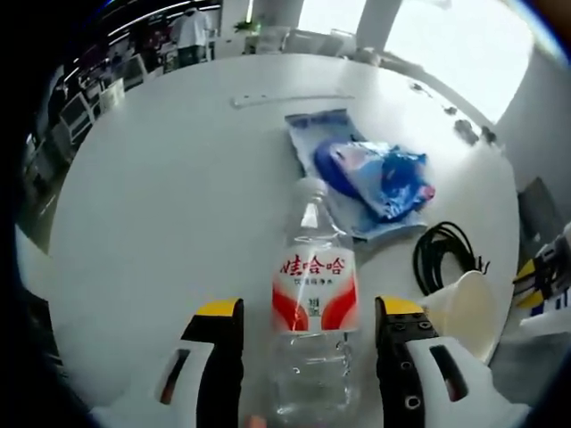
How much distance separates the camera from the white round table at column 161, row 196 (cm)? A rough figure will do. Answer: 16 cm
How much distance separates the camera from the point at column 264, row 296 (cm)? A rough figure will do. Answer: 14 cm
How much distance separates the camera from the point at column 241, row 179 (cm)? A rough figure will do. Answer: 19 cm
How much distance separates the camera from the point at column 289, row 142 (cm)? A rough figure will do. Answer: 24 cm
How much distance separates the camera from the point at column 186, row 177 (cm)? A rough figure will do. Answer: 18 cm
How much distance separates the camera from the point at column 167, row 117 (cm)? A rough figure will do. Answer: 25 cm
